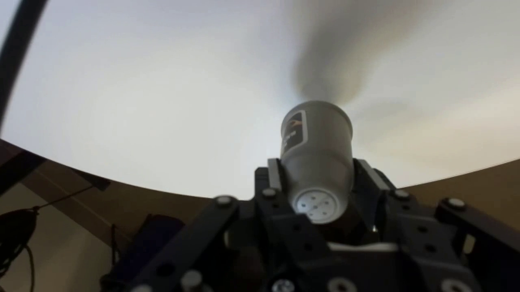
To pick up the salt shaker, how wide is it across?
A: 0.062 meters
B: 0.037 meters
B
